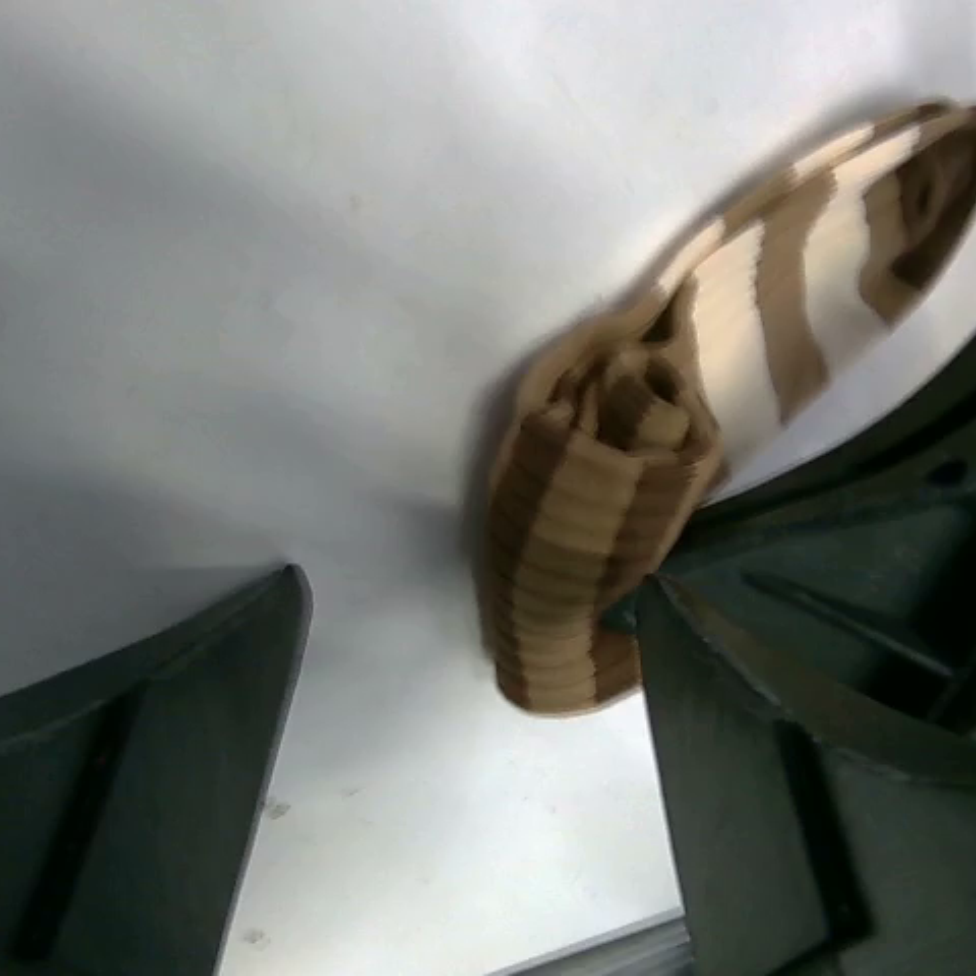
<question>how far is the brown-and-cream striped knit sock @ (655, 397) off the gripper centerline, left or right?</question>
<answer>Right by 1.5 in.</answer>
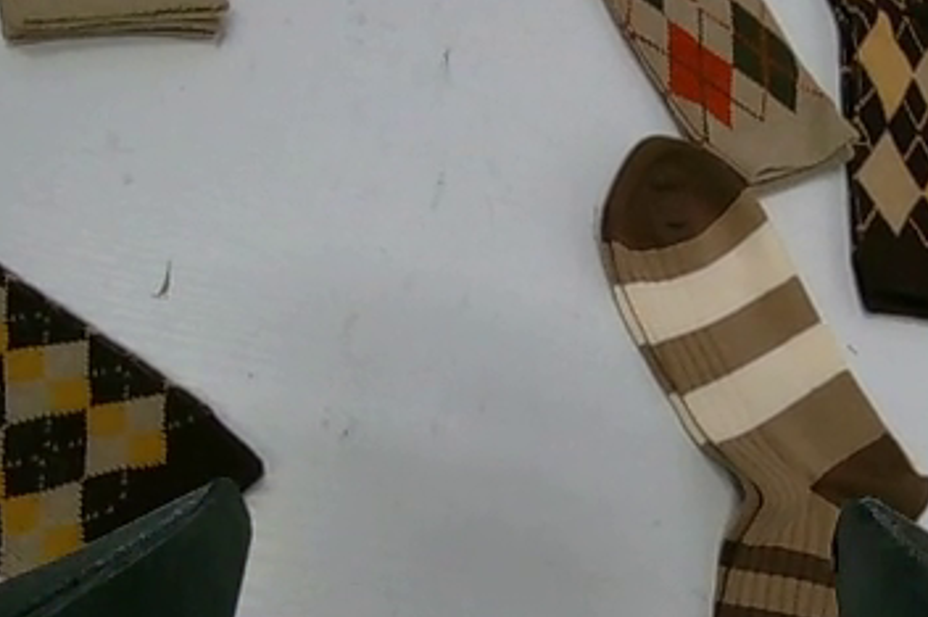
<question>how far is the striped sock @ (736, 346) off the gripper centerline, left or right?</question>
<answer>Right by 2.7 in.</answer>
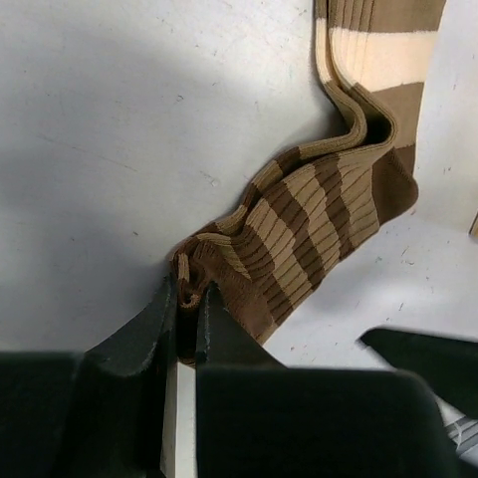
<question>how far is the brown-and-cream striped knit sock off the gripper centerline, left or right?</question>
<answer>Right by 2.3 in.</answer>
